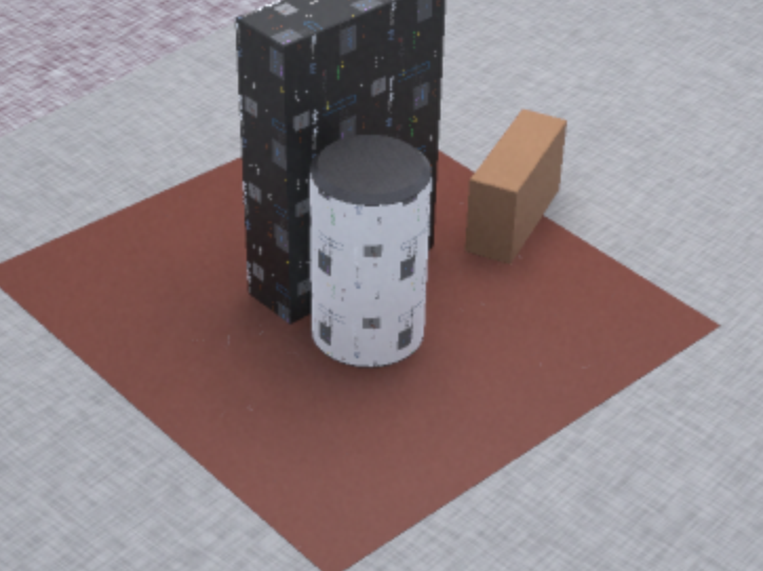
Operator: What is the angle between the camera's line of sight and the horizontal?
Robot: 38°
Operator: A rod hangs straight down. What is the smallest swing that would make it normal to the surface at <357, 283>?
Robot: 90°
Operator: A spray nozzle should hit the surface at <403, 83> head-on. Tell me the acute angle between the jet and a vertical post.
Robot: 90°
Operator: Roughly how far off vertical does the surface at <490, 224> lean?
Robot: 0°
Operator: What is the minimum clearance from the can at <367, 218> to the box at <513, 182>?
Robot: 7.2 centimetres
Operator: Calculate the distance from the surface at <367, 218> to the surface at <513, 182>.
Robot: 15.5 centimetres
